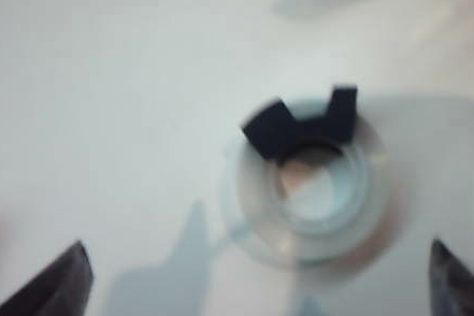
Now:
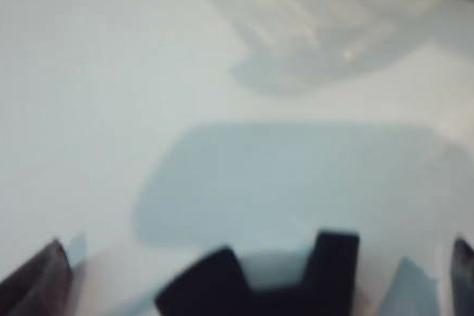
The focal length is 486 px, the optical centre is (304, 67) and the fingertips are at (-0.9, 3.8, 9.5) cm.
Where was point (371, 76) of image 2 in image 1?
[367, 1]
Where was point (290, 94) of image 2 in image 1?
[311, 17]
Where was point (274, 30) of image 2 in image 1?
out of view
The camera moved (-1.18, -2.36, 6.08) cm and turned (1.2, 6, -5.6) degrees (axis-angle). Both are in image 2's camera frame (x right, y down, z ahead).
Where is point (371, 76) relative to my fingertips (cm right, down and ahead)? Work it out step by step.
Match in image 1: (367, 1)
Lens distortion: small
Corrected for the turn = (367, 1) rotated by (-1.2, -6, 5.6) degrees = (321, 16)
Shift in y = 16 - 76 = -60 px
Pixels from centre = 16 - 67 = -51 px
Depth = (focal length · move down - pixels from centre · move ahead) / shift = (486 · (-2.36) - (-51) · 6.08) / (-60) = (-1146.96 - (-310.08)) / (-60) = -836.88 / (-60) = 13.9 cm
Right of the camera = (x - centre x) · depth / focal length = (371 - 304) · 13.9 / 486 = 1.9 cm
Down from the camera = (y - centre y) · depth / focal length = (76 - 67) · 13.9 / 486 = 0.3 cm
From the fingertips = (right, down, depth) - fingertips = (1.9, 0.3, 13.9) - (-0.9, 3.8, 9.5) = (2.8, -3.5, 4.4) cm
Would the fingertips close on that exact spot? no
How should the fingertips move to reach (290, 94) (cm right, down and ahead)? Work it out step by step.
Match in image 1: (311, 17)
Lens distortion: small
Corrected for the turn = (311, 17) rotated by (-1.2, -6, 5.6) degrees = (264, 26)
Shift in y = 26 - 94 = -68 px
Pixels from centre = 26 - 67 = -41 px
Depth = (focal length · move down - pixels from centre · move ahead) / shift = (486 · (-2.36) - (-41) · 6.08) / (-68) = (-1146.96 - (-249.28)) / (-68) = -897.68 / (-68) = 13.2 cm
Right of the camera = (x - centre x) · depth / focal length = (290 - 304) · 13.2 / 486 = -0.4 cm
Down from the camera = (y - centre y) · depth / focal length = (94 - 67) · 13.2 / 486 = 0.7 cm
From the fingertips = (right, down, depth) - fingertips = (-0.4, 0.7, 13.2) - (-0.9, 3.8, 9.5) = (0.5, -3.1, 3.7) cm
Would the fingertips close on that exact spot? no
